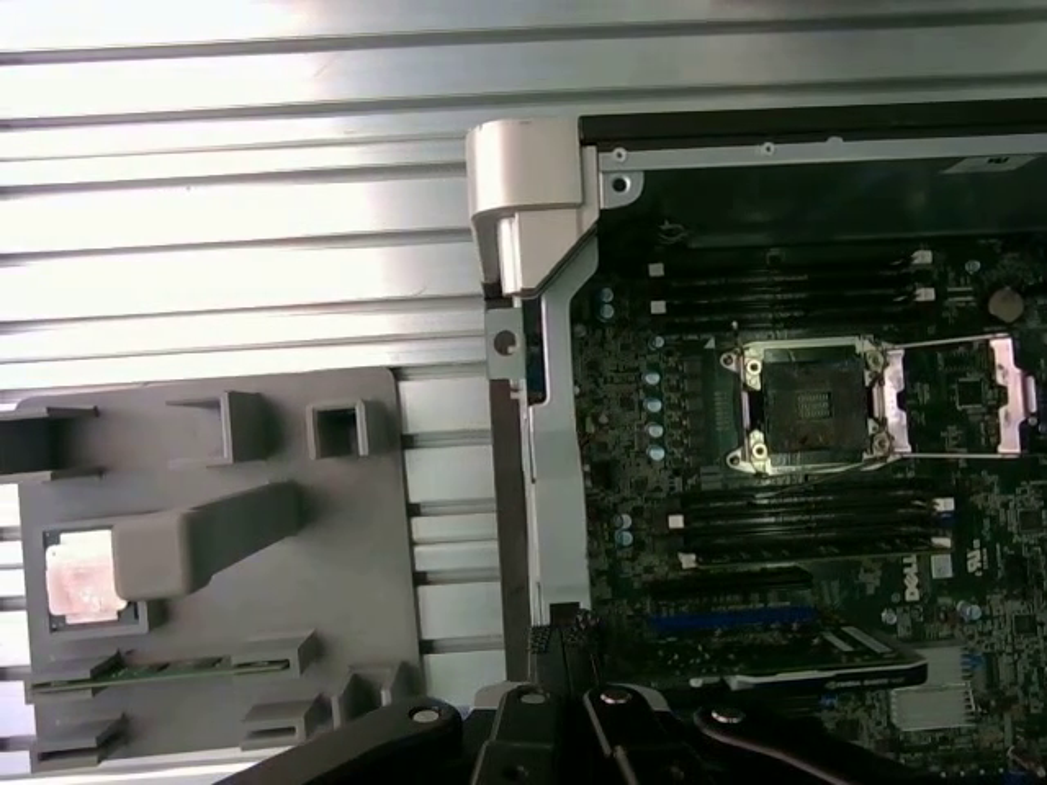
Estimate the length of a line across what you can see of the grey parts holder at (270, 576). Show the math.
Actual size ≈ 20.8 cm
Edges: (200, 382), (232, 745)
Apparent size = √((232 − 200)² + (745 − 382)²) = 364 px
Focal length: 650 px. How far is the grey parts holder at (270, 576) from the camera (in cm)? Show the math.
Distance from the camera = focal length × actual size / apparent size = 650 × 20.8 / 364 = 37.1 cm
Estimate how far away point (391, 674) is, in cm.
35.2
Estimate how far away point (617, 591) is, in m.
0.36
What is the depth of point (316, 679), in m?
0.37
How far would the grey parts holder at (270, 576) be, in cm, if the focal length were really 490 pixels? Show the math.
Distance from the camera = focal length × actual size / apparent size = 490 × 20.8 / 364 = 28.0 cm
